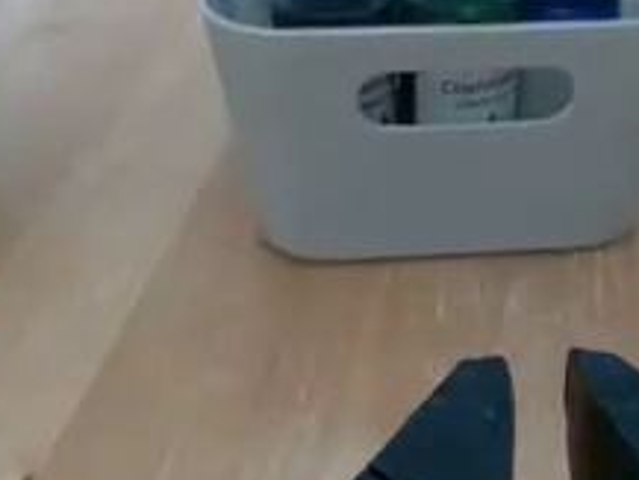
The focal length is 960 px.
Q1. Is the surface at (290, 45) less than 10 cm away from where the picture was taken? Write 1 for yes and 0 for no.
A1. 0

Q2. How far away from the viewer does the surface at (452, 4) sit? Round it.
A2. 25 cm.

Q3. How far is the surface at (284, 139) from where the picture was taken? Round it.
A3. 26 cm.

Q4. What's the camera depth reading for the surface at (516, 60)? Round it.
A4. 24 cm.

